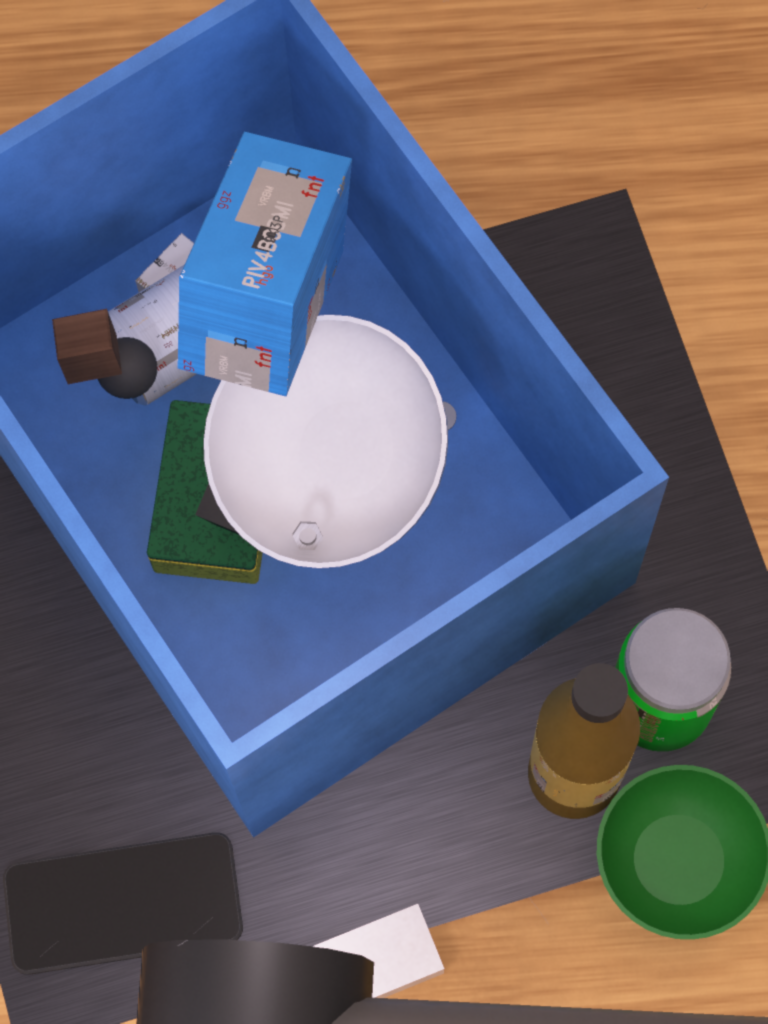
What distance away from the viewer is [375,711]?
4.599 feet

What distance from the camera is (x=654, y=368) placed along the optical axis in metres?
1.60

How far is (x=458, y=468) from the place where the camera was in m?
1.57

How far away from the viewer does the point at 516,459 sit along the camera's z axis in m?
1.57

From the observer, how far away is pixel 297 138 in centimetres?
163.2

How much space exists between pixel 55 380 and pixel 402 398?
0.28m

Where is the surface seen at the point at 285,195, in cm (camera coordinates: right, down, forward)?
(-5.7, -18.4, 137.4)

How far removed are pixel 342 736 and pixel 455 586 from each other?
0.18 metres

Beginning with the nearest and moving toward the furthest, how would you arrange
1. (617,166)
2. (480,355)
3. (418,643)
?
(418,643) → (480,355) → (617,166)

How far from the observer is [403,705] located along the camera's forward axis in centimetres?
143.6

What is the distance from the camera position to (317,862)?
149.9cm

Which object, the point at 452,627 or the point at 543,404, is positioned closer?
the point at 452,627

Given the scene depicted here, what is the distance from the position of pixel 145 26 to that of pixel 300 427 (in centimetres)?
38.1

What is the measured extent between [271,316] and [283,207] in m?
0.07

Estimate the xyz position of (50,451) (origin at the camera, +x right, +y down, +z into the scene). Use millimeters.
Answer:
(-224, -41, 1582)

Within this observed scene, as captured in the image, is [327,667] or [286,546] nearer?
[286,546]

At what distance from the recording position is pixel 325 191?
1.38 m
